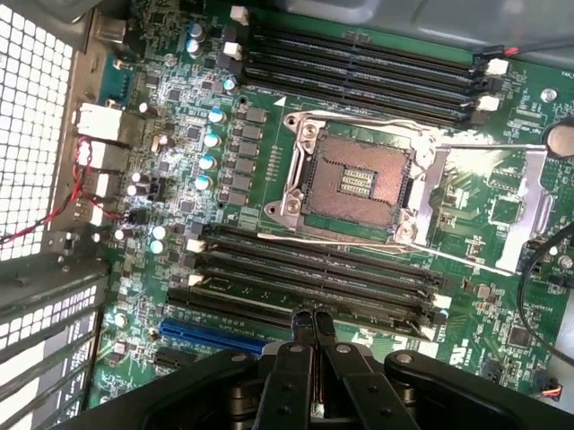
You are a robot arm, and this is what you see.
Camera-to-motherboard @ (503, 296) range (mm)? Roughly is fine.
roughly 215mm
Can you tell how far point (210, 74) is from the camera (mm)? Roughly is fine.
roughly 217mm
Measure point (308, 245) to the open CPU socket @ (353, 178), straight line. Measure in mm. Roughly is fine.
roughly 49mm
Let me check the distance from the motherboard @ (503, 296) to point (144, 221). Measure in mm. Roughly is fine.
roughly 229mm
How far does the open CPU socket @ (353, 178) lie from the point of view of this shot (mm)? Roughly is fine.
roughly 215mm
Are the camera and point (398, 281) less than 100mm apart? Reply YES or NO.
NO
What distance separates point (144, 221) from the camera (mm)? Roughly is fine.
roughly 226mm
